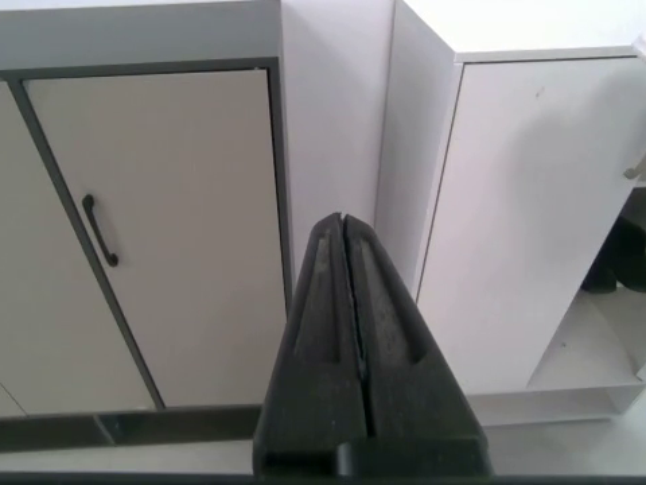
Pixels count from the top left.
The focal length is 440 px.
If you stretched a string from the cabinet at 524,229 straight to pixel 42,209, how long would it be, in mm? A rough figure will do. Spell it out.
five hundred ninety-one millimetres
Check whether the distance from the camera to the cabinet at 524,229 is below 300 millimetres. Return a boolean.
false
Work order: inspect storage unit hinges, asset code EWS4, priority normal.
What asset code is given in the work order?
EWS4
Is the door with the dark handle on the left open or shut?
It is shut.
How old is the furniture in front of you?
I can't tell its age from a photo.
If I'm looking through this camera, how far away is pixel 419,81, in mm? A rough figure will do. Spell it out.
five hundred forty-seven millimetres
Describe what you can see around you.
My dark gripper points forward in the middle of the view. On the left is a unit with pale doors and grey framing, and on the right is a white unit with an open compartment at its side. A plain white wall shows between them.
